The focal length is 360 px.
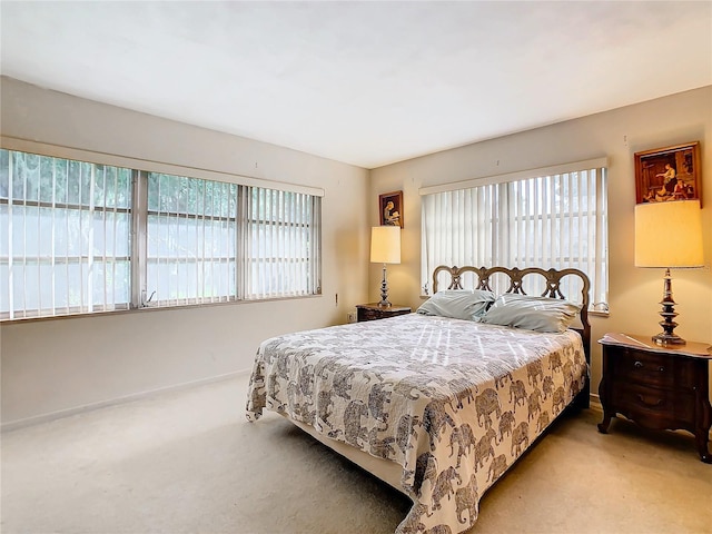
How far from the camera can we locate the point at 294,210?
4262 millimetres

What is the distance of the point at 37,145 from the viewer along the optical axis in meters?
2.62

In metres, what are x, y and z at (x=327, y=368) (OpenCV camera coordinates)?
(-0.16, 0.58, 2.02)

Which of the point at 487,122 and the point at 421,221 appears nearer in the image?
the point at 487,122

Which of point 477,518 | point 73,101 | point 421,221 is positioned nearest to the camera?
point 477,518

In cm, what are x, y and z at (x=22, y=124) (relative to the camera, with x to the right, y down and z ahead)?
(-243, -104, 260)

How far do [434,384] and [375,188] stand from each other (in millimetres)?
3768

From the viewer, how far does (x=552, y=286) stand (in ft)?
10.8

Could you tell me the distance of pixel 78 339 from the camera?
285 cm

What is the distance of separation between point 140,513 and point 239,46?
8.46 feet

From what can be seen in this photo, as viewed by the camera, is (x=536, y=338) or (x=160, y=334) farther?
(x=160, y=334)

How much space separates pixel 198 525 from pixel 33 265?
231 cm

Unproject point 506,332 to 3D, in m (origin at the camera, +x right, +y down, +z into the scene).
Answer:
(1.20, 0.52, 2.85)

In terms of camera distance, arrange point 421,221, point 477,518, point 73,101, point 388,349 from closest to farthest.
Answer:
1. point 477,518
2. point 388,349
3. point 73,101
4. point 421,221

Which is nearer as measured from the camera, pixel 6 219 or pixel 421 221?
pixel 6 219

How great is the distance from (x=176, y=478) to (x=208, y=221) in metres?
2.31

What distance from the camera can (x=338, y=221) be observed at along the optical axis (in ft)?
15.4

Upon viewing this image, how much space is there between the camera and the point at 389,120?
3.29 m

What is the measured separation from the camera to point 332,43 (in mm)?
2109

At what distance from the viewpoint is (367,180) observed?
16.7ft

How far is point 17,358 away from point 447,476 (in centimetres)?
307

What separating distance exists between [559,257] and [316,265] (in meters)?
2.67

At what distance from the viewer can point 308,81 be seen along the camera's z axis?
257 centimetres
